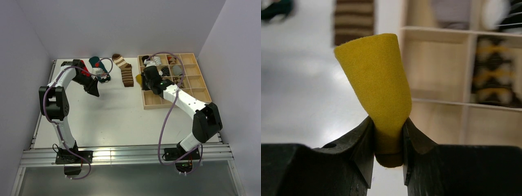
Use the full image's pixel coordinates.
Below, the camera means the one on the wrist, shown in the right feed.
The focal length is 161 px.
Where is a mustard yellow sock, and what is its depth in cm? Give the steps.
Location: (377, 77)
Edge pixels: (363, 37), (393, 158)
Size in pixels = sqrt((393 - 363)^2 + (158 - 37)^2) = 125 px
Physical size: about 8.9 cm
Distance = focal length * physical size / size in pixels = 161 * 8.9 / 125 = 11.5 cm
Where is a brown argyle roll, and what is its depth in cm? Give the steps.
Location: (495, 69)
Edge pixels: (495, 105), (502, 38)
Size in pixels = sqrt((502 - 495)^2 + (105 - 38)^2) = 67 px
Physical size: about 10.2 cm
Distance = focal length * physical size / size in pixels = 161 * 10.2 / 67 = 24.5 cm
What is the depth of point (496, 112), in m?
0.28
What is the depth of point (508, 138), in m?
0.28
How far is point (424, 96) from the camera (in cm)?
28.9
